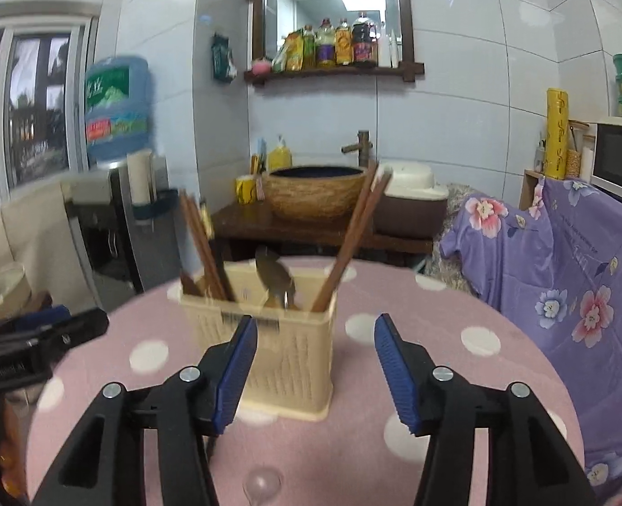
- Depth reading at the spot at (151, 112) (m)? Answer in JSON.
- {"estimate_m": 0.863}
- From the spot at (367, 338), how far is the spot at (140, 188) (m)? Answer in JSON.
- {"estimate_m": 0.802}
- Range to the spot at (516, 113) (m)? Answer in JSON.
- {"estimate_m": 0.839}
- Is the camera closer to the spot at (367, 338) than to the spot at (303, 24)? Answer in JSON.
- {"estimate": true}
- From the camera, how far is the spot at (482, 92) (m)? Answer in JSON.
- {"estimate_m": 0.858}
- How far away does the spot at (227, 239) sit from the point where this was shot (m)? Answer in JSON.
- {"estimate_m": 0.949}
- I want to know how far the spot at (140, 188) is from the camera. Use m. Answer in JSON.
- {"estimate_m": 0.756}
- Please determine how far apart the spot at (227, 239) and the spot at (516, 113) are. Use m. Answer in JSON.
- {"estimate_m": 1.309}
